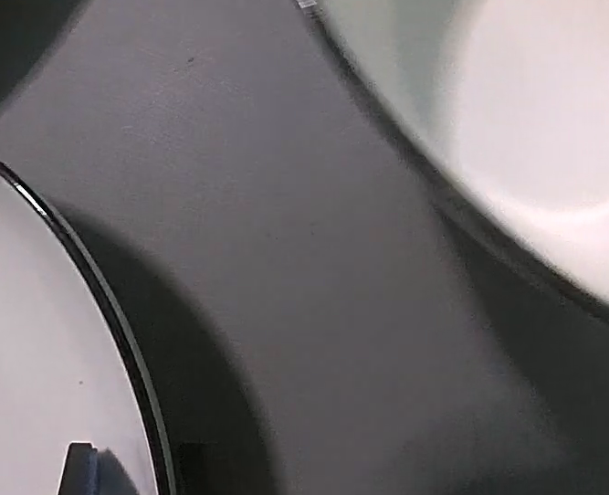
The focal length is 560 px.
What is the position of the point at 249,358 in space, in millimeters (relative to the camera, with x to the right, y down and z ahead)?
(-11, 24, 119)

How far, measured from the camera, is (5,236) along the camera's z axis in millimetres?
110

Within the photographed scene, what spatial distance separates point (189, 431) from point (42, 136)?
0.080 metres

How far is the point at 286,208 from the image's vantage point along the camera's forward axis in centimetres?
12.0

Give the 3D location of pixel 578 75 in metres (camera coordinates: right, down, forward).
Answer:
(0.064, -0.039, 0.113)

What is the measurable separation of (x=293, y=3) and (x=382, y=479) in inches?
4.15

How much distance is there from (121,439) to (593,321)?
105mm

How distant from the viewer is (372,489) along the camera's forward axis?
0.114m

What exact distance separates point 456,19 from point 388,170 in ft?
0.122

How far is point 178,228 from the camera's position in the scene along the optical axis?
0.122m

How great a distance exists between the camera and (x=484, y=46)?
0.115m

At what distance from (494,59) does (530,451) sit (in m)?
0.082

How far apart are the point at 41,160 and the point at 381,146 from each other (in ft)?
0.264

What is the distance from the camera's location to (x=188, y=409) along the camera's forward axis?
0.119 m

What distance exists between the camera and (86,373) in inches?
4.44

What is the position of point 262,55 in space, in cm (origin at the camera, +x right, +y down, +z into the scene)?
(-0.7, -4.3, 12.2)

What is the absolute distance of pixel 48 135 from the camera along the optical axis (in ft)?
0.415

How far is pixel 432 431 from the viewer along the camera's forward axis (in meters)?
0.113
